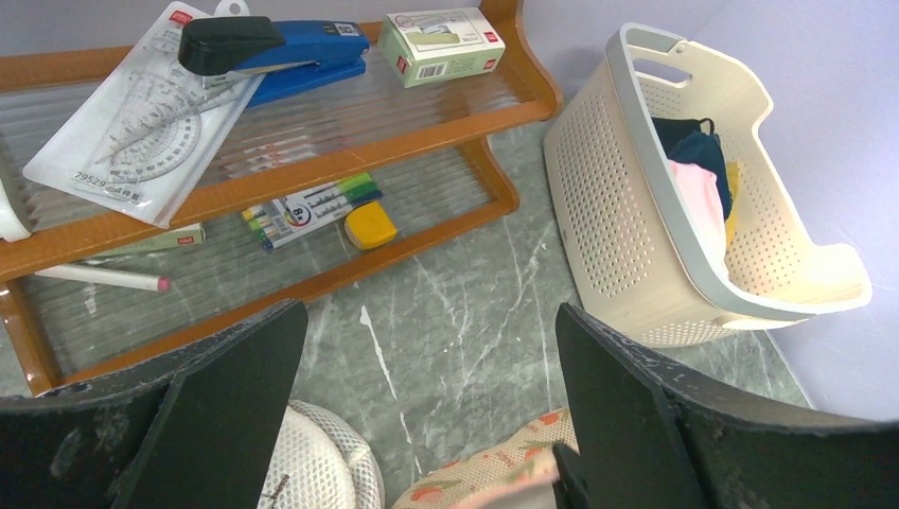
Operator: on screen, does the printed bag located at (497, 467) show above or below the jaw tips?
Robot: below
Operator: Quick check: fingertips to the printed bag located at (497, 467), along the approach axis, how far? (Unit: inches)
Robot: around 1.2 in
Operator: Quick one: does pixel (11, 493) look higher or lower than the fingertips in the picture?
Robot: lower
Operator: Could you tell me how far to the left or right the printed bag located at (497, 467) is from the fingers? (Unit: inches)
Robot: right: 2.0 in
